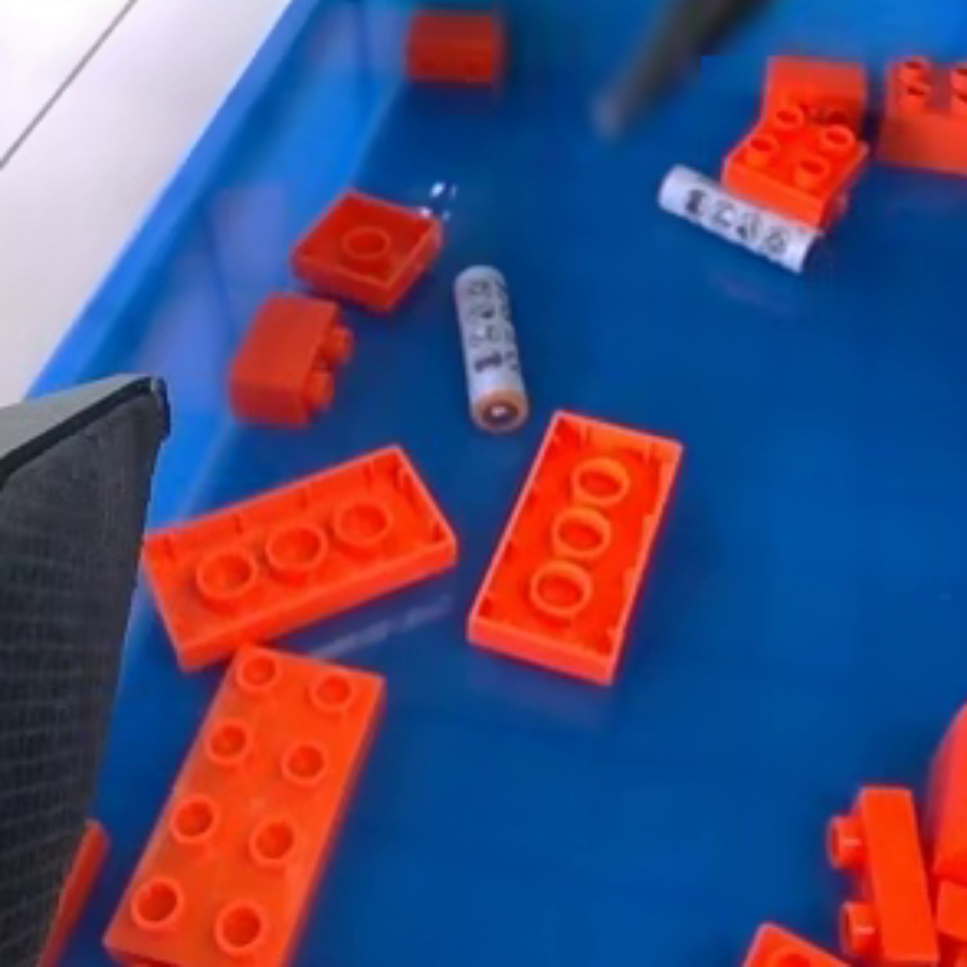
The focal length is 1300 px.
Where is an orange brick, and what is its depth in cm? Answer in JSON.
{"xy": [240, 844], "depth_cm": 22.0}
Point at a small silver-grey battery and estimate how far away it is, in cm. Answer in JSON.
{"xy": [480, 286], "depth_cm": 31.6}
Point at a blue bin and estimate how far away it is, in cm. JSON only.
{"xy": [562, 860], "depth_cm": 22.8}
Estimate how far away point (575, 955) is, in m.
0.22
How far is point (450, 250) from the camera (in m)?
0.35
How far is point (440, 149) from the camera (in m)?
0.38
